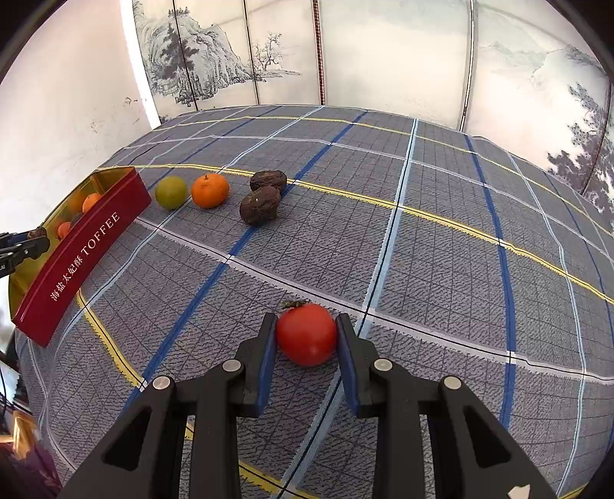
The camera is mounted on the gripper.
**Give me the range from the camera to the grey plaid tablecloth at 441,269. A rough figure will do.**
Around 6 inches.

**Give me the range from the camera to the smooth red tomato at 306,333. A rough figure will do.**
Around 4 inches.

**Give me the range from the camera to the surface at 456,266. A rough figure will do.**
Around 6 inches.

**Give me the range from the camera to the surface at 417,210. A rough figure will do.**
Around 7 inches.

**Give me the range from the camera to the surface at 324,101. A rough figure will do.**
Around 28 inches.

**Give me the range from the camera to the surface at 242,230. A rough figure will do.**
Around 7 inches.

